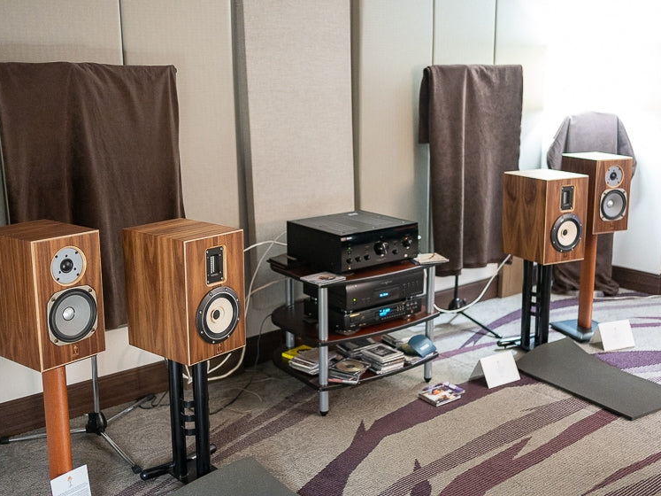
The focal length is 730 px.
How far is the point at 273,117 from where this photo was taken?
3.10m

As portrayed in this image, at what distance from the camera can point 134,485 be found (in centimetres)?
237

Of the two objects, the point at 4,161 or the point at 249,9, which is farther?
the point at 249,9

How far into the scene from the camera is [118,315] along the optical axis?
272cm

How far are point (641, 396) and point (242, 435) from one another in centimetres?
158

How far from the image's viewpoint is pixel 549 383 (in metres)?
3.07

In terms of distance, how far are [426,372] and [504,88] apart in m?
1.60

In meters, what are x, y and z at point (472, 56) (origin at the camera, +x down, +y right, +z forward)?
(-0.99, 0.74, 3.78)

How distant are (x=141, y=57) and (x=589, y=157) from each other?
211 cm

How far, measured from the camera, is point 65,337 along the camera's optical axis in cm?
204

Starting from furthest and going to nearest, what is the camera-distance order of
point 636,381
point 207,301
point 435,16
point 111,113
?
1. point 435,16
2. point 636,381
3. point 111,113
4. point 207,301

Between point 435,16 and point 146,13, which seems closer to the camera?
point 146,13

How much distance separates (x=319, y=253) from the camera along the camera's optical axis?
2.83 meters

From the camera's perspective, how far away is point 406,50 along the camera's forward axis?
3518 millimetres

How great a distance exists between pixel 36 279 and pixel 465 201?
240 cm

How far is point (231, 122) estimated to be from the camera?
9.91 feet

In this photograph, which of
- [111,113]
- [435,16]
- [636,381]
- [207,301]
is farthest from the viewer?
[435,16]

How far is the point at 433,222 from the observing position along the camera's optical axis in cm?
374

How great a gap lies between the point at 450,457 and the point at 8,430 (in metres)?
1.62

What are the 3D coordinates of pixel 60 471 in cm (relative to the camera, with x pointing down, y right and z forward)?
(67, -81, 218)

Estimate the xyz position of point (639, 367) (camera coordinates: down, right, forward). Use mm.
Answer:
(527, 1366, 3234)

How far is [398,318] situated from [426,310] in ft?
0.55

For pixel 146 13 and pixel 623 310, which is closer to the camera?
pixel 146 13
